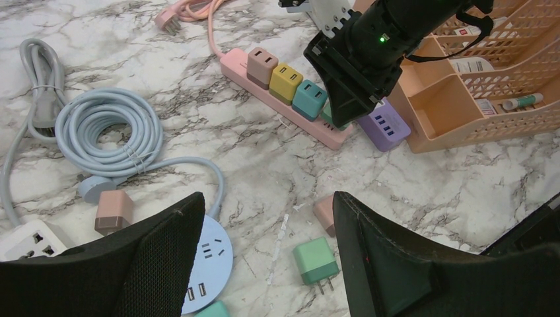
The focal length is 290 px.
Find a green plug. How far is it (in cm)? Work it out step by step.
Location: (317, 267)
Endpoints: (308, 242), (322, 279)
Size in pixels = sqrt((322 - 308)**2 + (279 - 242)**2) = 40 px
Real size ~ 4.5 cm
Distance = focal length * real size / size in pixels = 290 * 4.5 / 40 = 32.6 cm
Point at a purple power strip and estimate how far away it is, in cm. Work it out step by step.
Location: (384, 125)
Endpoints: (369, 138), (398, 115)
Size in pixels = sqrt((398 - 369)**2 + (138 - 115)**2) = 37 px
Real size ~ 5.7 cm
Distance = focal length * real size / size in pixels = 290 * 5.7 / 37 = 44.7 cm
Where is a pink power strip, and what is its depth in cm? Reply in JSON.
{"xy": [331, 137], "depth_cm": 41.5}
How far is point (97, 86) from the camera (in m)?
0.418
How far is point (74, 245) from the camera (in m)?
0.316
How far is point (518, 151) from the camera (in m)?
0.501
